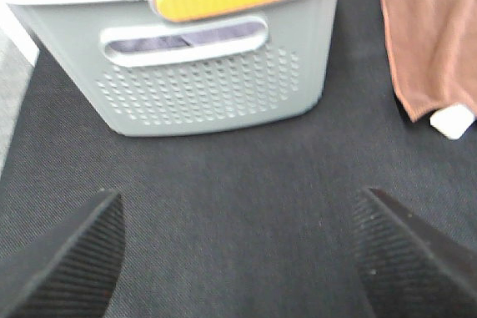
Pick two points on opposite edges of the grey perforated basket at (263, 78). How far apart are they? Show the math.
Real size: about 25.4 cm
Edges: (18, 13), (324, 72)
Size in the image = sqrt((324 - 18)^2 + (72 - 13)^2) = 312 px
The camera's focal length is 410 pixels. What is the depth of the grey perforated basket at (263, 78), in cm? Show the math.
Depth = focal length * real size / size in the image = 410 * 25.4 / 312 = 33.4 cm
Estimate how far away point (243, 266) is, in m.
0.346
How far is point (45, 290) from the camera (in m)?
0.074
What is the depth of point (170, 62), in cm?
31.4
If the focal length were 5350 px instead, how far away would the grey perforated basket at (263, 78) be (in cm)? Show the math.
Depth = focal length * real size / size in the image = 5350 * 25.4 / 312 = 435.5 cm
